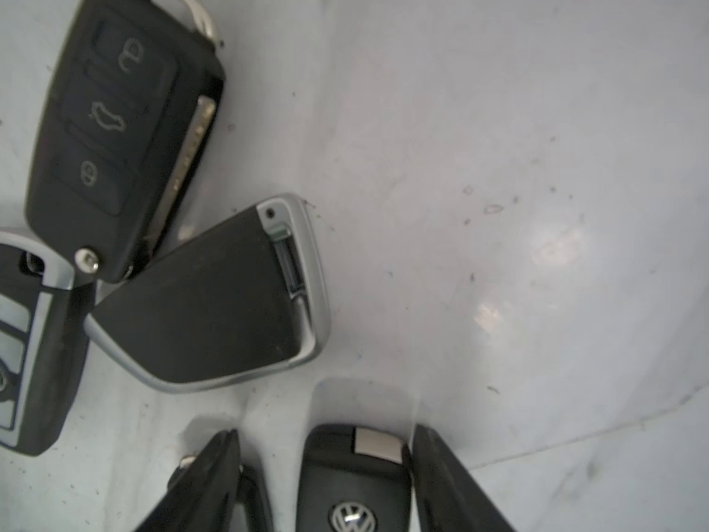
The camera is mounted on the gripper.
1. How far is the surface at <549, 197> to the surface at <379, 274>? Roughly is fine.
43 mm
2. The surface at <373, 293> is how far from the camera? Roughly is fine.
87 mm
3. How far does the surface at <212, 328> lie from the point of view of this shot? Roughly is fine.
80 mm
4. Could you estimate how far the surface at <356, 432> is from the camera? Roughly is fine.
93 mm
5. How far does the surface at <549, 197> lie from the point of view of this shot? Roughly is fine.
77 mm
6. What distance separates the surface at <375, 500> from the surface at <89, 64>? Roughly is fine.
124 mm
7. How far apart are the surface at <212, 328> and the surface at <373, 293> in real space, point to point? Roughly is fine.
44 mm
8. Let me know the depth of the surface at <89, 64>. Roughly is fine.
64 mm
